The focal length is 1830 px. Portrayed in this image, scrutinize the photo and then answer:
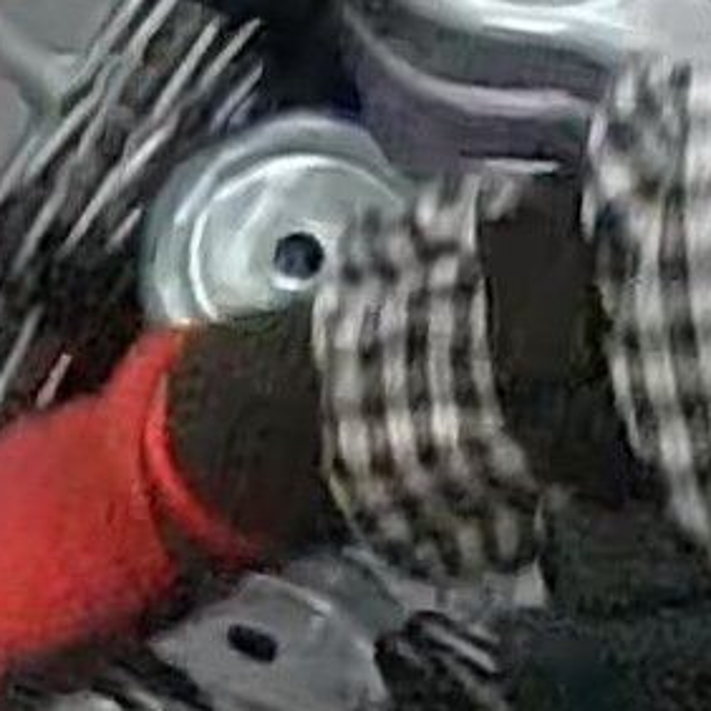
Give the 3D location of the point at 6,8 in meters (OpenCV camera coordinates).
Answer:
(-0.096, -0.095, 0.499)

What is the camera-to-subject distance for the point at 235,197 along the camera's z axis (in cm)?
56.3

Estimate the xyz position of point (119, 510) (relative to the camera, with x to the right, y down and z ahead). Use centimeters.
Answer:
(-4.8, 3.2, 37.6)

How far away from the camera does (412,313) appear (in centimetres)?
33.5

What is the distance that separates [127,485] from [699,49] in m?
0.207

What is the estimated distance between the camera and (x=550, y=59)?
49.1cm

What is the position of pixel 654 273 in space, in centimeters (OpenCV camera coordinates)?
(4.6, -1.3, 28.5)

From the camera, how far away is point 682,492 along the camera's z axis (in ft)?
0.962

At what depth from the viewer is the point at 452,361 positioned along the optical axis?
1.090 feet

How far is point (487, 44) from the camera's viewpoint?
0.493 metres

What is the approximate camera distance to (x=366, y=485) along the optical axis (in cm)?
33.8

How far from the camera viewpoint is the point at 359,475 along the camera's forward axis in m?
0.336

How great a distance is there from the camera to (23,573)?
1.243 feet

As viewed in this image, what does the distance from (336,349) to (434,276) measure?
0.022 metres
